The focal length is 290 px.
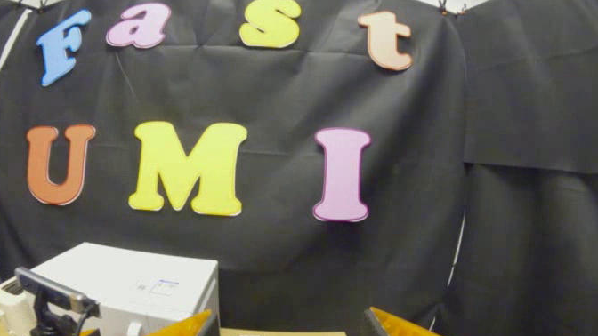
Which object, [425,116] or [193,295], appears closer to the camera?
[193,295]

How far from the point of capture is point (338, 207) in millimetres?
818

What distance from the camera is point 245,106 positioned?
0.807m

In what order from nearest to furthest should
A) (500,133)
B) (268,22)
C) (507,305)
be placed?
(507,305) < (500,133) < (268,22)

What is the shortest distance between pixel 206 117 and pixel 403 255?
774 mm

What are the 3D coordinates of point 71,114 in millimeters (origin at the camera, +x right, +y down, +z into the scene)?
(-714, -226, 678)

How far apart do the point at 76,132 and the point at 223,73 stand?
0.509m

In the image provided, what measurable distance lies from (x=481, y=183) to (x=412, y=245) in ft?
1.061

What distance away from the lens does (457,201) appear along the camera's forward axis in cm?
84.0

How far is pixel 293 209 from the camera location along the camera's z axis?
0.806 m

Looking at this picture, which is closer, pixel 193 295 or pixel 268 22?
pixel 193 295

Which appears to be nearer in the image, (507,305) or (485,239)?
(507,305)

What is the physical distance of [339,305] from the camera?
810 mm

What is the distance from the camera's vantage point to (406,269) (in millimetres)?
827

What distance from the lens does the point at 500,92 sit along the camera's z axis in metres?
0.691

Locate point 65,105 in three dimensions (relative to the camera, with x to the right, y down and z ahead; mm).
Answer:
(-733, -266, 668)

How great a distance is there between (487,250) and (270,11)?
1.078 metres

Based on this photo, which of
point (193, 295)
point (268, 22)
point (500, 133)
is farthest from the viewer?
point (268, 22)

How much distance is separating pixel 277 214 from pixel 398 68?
659 millimetres

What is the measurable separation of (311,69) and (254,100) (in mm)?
206

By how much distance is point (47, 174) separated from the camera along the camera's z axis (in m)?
0.635

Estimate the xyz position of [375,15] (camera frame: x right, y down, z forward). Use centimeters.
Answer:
(27.5, -61.9, 84.4)

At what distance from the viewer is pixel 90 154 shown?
0.709m
